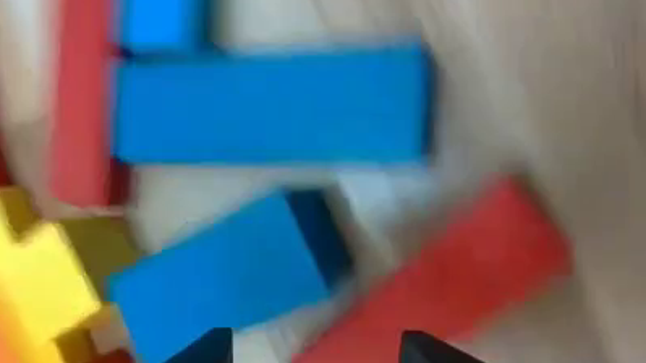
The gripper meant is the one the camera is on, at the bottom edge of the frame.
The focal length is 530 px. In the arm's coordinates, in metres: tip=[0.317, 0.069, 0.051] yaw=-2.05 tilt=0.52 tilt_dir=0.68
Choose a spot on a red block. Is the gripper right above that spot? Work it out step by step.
Red block: pixel (497, 255)
Where the gripper would land: (365, 318)
Offset right in the picture ≈ 0.030 m
Offset up in the picture ≈ 0.018 m
Picture right, in the arm's axes = (cos(yaw), sin(yaw)) = (cos(-2.05), sin(-2.05)) = (-0.461, -0.887)
Picture up, in the arm's axes = (-sin(yaw), cos(yaw)) = (0.887, -0.461)
Move = offset right × picture right + offset up × picture up = 0.030 × (-0.461, -0.887) + 0.018 × (0.887, -0.461) = (0.002, -0.035) m
Target = tip + move = (0.317, 0.069) + (0.002, -0.035) = (0.319, 0.034) m
Distance to move = √(0.002² + (-0.035)²) = 0.035 m
Lined up (within 0.02 m)? 0.035 ≥ 0.02, so no
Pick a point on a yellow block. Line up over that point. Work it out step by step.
Yellow block: pixel (41, 263)
Where the gripper would land: (365, 318)
Offset right in the picture ≈ -0.094 m
Offset up in the picture ≈ 0.012 m
Picture right, in the arm's axes = (cos(yaw), sin(yaw)) = (cos(-2.05), sin(-2.05)) = (-0.461, -0.887)
Picture up, in the arm's axes = (-sin(yaw), cos(yaw)) = (0.887, -0.461)
Move = offset right × picture right + offset up × picture up = -0.094 × (-0.461, -0.887) + 0.012 × (0.887, -0.461) = (0.054, 0.078) m
Target = tip + move = (0.317, 0.069) + (0.054, 0.078) = (0.371, 0.147) m
Distance to move = √(0.054² + 0.078²) = 0.095 m
Lined up before the move (within 0.02 m)? 0.095 ≥ 0.02, so no
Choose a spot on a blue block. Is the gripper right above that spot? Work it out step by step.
Blue block: pixel (263, 264)
Where the gripper would land: (365, 318)
Offset right in the picture ≈ -0.024 m
Offset up in the picture ≈ 0.014 m
Picture right, in the arm's axes = (cos(yaw), sin(yaw)) = (cos(-2.05), sin(-2.05)) = (-0.461, -0.887)
Picture up, in the arm's axes = (-sin(yaw), cos(yaw)) = (0.887, -0.461)
Move = offset right × picture right + offset up × picture up = -0.024 × (-0.461, -0.887) + 0.014 × (0.887, -0.461) = (0.023, 0.015) m
Target = tip + move = (0.317, 0.069) + (0.023, 0.015) = (0.340, 0.084) m
Distance to move = √(0.023² + 0.015²) = 0.027 m
Lined up (within 0.02 m)? 0.027 ≥ 0.02, so no
